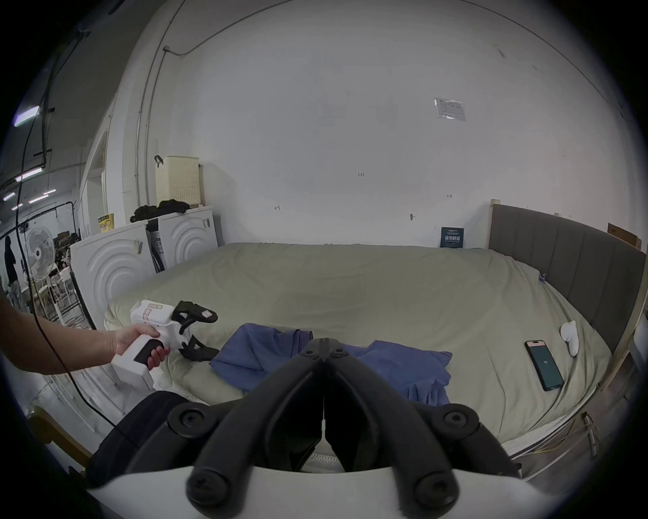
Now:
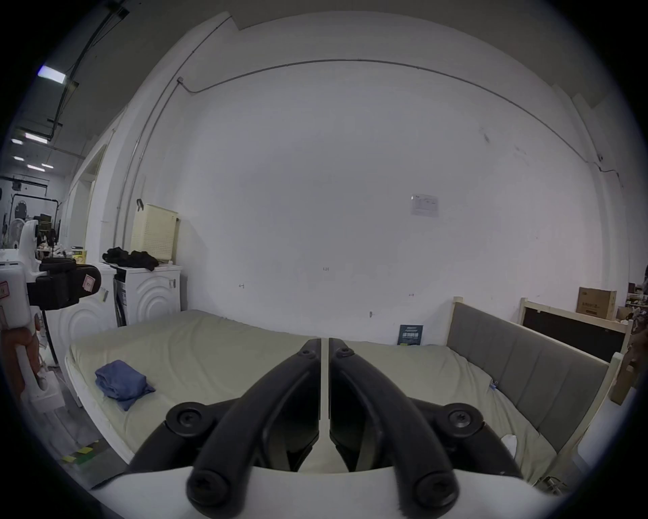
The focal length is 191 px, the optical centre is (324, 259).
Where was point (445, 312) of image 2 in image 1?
[483, 215]
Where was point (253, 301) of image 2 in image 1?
[291, 220]
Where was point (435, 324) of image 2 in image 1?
[476, 227]
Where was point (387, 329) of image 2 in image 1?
[429, 232]
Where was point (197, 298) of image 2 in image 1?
[233, 232]
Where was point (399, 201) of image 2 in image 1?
[424, 105]
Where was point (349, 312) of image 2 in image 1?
[389, 216]
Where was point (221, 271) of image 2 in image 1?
[254, 199]
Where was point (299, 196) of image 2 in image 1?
[322, 110]
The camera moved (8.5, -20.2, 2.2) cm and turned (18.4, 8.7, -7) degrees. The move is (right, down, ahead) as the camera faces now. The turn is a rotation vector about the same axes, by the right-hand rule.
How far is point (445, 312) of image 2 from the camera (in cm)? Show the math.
Match in image 1: (483, 215)
Lens distortion: too large to triangulate
Depth by eye ≈ 119.3 cm
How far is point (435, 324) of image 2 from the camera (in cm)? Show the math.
Match in image 1: (476, 227)
Lens distortion: too large to triangulate
Depth by eye ≈ 120.1 cm
